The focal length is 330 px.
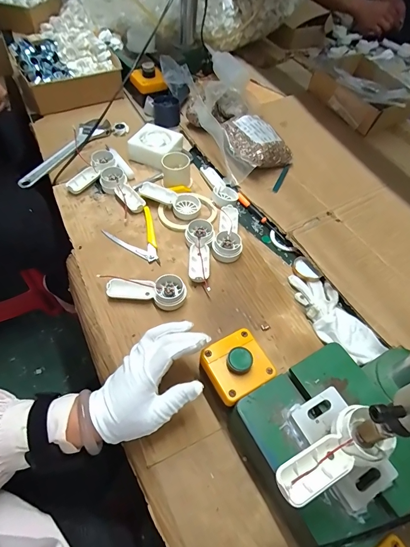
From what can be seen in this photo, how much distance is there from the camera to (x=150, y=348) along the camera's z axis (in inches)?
14.59

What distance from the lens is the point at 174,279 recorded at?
483 mm

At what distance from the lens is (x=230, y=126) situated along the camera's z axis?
0.66 meters

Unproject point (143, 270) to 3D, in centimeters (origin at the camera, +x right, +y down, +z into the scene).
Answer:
(-9.5, -0.4, 50.7)

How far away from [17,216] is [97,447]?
0.71 m

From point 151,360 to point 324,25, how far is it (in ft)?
3.72

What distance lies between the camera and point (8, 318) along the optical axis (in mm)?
1082

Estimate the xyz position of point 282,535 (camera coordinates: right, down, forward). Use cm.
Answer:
(7.9, 26.6, 33.4)

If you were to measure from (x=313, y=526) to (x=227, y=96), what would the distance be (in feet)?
2.29

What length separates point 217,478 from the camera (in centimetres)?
36.1

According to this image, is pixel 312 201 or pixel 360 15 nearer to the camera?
pixel 312 201

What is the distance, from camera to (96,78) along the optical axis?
72.7cm

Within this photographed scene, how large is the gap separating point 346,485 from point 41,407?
323mm

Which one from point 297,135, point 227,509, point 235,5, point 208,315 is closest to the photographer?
point 227,509

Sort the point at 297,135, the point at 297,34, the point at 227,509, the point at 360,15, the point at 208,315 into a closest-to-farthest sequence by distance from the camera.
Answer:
the point at 227,509 → the point at 208,315 → the point at 297,135 → the point at 297,34 → the point at 360,15

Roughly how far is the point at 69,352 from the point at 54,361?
0.195ft

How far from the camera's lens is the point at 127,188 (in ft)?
1.97

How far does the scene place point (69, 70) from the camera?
0.73m

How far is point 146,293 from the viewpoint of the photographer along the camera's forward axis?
482 mm

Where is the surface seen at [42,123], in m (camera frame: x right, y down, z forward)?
(-0.345, -0.319, 0.698)

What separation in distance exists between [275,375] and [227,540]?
0.550 ft

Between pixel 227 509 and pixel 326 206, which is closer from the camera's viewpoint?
pixel 227 509

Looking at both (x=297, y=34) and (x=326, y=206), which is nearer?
(x=326, y=206)
